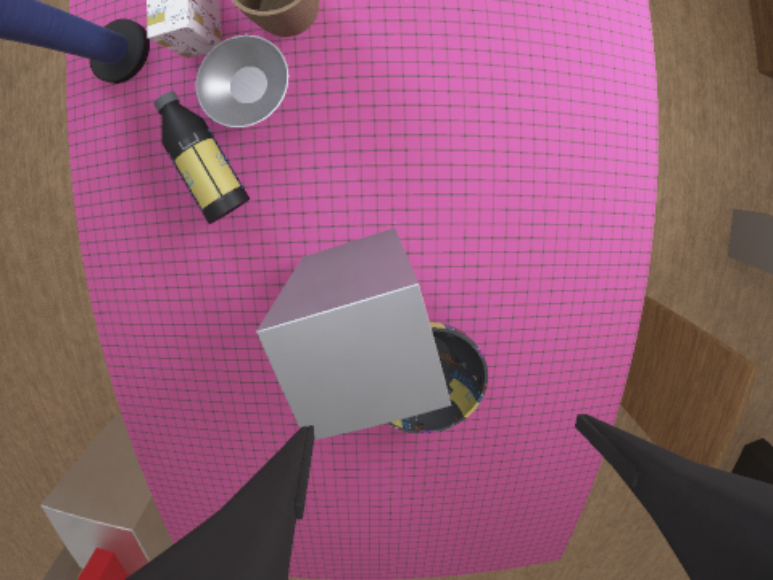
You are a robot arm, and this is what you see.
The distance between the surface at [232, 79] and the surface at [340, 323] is 0.35 meters.
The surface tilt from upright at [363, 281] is 0 degrees.
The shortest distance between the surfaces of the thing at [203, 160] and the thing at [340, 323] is 0.10 meters.
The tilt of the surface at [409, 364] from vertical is 90 degrees.
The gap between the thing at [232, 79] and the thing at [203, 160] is 0.01 meters.
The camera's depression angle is 72 degrees.
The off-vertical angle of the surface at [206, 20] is 0 degrees.
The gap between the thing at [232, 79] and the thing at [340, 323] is 0.17 meters.
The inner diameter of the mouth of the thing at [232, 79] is 0.11 meters.
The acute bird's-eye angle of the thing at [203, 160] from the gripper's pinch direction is 60 degrees.
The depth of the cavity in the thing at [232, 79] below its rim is 0.03 meters.
